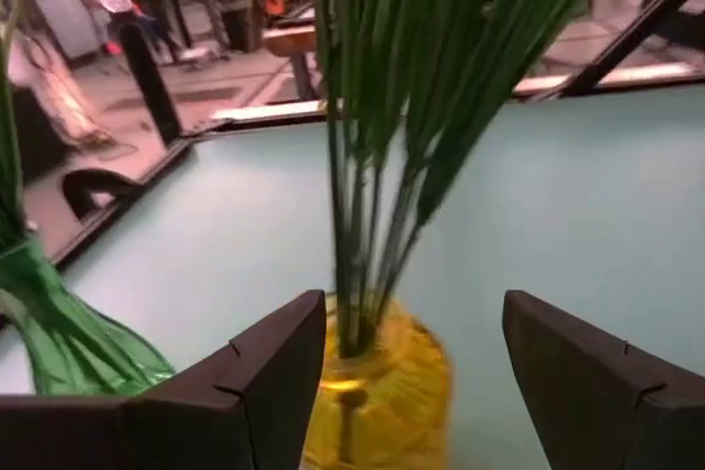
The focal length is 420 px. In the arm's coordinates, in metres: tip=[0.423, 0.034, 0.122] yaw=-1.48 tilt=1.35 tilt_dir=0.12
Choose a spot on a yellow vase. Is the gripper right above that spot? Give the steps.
Yellow vase: pixel (380, 411)
Spot straight below the gripper: (435, 435)
Offset right in the image ≈ -0.016 m
Offset up in the image ≈ 0.001 m
Image right, in the arm's axes = (cos(yaw), sin(yaw)) = (cos(-1.48), sin(-1.48)) = (0.091, -0.996)
Image up, in the arm's axes = (-sin(yaw), cos(yaw)) = (0.996, 0.091)
Move = offset right × image right + offset up × image up = -0.016 × (0.091, -0.996) + 0.001 × (0.996, 0.091) = (0.000, 0.016) m
New position = tip + move = (0.423, 0.034) + (0.000, 0.016) = (0.423, 0.050) m
Distance to move = √(0.000² + 0.016²) = 0.016 m
Lined up (within 0.02 m)? 0.016 < 0.02, so yes
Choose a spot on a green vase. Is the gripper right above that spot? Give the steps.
Green vase: pixel (93, 358)
Spot straight below the gripper: (435, 435)
Offset right in the image ≈ -0.171 m
Offset up in the image ≈ 0.066 m
Image right, in the arm's axes = (cos(yaw), sin(yaw)) = (cos(-1.48), sin(-1.48)) = (0.091, -0.996)
Image up, in the arm's axes = (-sin(yaw), cos(yaw)) = (0.996, 0.091)
Move = offset right × image right + offset up × image up = -0.171 × (0.091, -0.996) + 0.066 × (0.996, 0.091) = (0.050, 0.176) m
New position = tip + move = (0.423, 0.034) + (0.050, 0.176) = (0.473, 0.210) m
Distance to move = √(0.050² + 0.176²) = 0.183 m
Lined up (within 0.02 m)? 0.183 ≥ 0.02, so no
